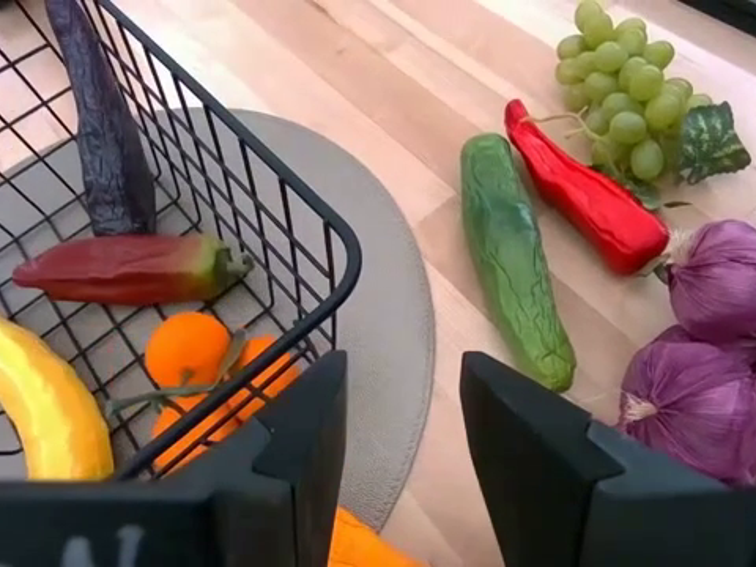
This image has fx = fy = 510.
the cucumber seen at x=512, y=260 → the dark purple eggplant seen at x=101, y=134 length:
0.240 m
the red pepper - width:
0.040 m
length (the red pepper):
0.134 m
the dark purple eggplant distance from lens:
0.290 m
